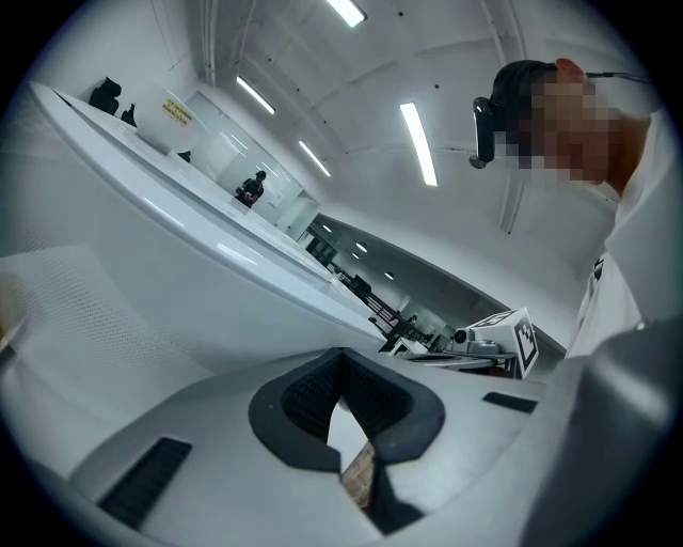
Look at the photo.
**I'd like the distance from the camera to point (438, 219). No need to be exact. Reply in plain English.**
Along the camera's viewing axis, point (438, 219) is 3.0 meters out.

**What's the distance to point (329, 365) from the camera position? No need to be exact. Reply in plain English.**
The range from the camera to point (329, 365) is 0.1 meters.

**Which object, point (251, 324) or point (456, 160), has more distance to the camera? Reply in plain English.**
Of point (251, 324) and point (456, 160), the one with the larger depth is point (456, 160).

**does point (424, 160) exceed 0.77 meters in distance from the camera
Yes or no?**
yes

